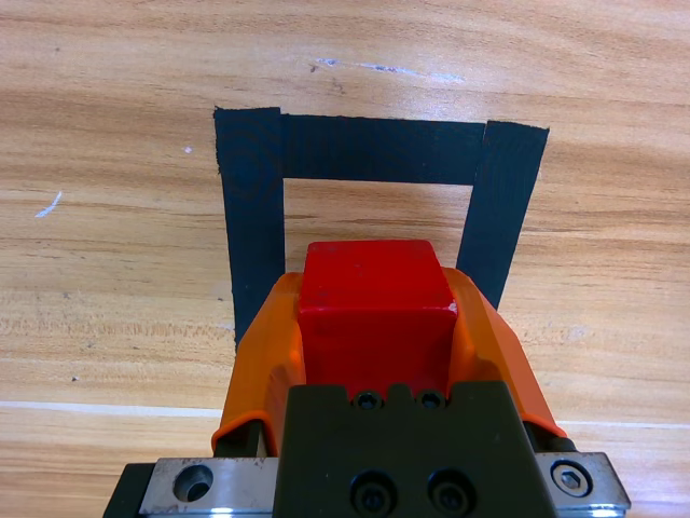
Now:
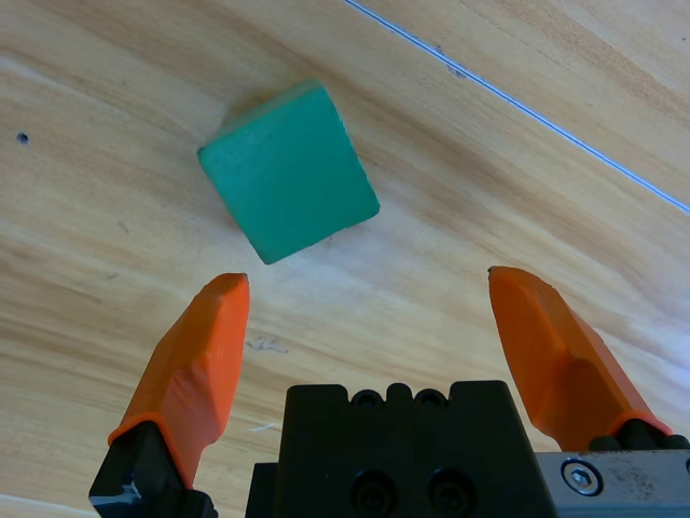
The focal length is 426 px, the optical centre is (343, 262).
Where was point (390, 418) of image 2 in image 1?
on the gripper
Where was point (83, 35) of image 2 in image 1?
out of view
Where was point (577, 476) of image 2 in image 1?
on the gripper
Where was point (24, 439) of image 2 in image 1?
out of view
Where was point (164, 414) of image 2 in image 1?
on the gripper
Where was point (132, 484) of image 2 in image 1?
on the gripper
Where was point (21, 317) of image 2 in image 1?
out of view
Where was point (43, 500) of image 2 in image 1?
out of view
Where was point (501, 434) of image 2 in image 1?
on the gripper
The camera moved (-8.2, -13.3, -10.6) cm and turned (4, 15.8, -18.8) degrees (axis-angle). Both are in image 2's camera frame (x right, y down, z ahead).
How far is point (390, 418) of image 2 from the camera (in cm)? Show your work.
Same point in image 1: it moves with the camera, so can't triangulate
Depth ≈ 7.4 cm
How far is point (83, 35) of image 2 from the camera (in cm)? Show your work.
Same point in image 1: out of view, so can't triangulate
Depth ≈ 13.5 cm
